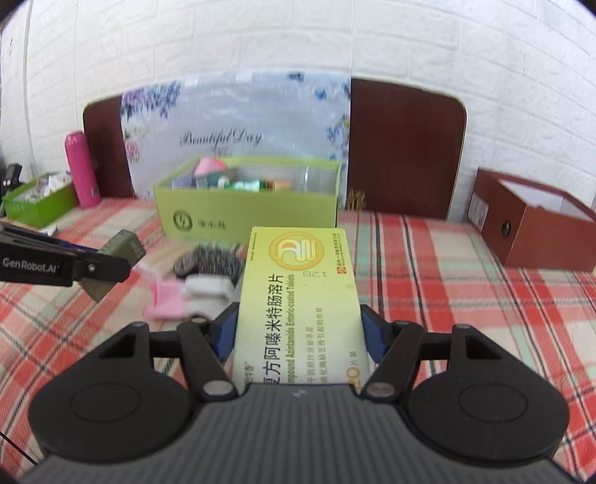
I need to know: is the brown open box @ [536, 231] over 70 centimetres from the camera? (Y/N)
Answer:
N
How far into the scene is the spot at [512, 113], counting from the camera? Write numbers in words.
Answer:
Thirty-eight centimetres
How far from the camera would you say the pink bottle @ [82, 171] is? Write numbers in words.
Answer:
Fifty centimetres
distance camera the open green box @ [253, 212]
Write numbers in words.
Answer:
Thirty-seven centimetres
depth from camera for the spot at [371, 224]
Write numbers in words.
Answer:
Forty-six centimetres
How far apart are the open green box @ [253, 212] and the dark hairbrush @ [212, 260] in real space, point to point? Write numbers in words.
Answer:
Ten centimetres
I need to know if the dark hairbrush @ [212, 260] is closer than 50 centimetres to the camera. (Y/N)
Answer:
Y
